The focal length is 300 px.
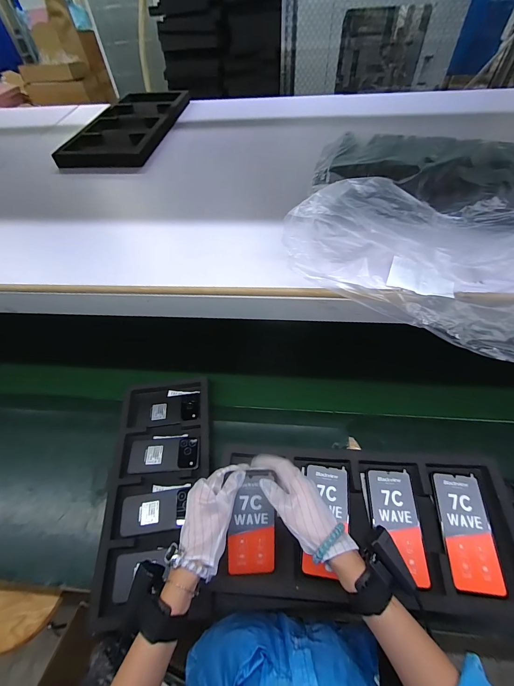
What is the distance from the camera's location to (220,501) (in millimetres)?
409

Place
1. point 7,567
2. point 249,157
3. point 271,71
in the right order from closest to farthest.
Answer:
point 7,567 → point 249,157 → point 271,71

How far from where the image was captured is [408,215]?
417 millimetres

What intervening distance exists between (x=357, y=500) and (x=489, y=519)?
8.24 inches

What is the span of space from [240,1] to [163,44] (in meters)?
0.464

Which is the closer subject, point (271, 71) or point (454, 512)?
point (454, 512)

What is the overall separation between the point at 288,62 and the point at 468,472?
1.613 meters

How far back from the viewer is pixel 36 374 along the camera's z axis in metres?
0.856

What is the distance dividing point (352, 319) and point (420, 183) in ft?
0.758

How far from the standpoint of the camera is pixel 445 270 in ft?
1.329

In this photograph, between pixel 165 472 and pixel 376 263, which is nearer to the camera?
pixel 376 263

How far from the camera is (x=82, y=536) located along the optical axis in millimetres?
620

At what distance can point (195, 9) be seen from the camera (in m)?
1.590

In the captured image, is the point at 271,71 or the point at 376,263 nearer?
the point at 376,263

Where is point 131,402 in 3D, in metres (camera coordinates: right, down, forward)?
(-0.322, 0.152, 0.772)

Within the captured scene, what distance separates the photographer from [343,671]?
1.249 ft

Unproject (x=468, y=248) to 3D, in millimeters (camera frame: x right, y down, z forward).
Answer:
(294, -131, 417)

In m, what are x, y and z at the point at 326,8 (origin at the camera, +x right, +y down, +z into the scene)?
(0.332, -1.593, 1.429)

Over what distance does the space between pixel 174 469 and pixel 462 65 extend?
2.275 metres

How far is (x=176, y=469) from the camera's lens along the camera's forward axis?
2.238ft

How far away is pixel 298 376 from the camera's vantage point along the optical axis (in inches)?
36.32

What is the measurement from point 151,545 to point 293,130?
50.34 inches

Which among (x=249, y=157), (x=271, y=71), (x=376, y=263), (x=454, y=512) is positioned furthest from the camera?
(x=271, y=71)
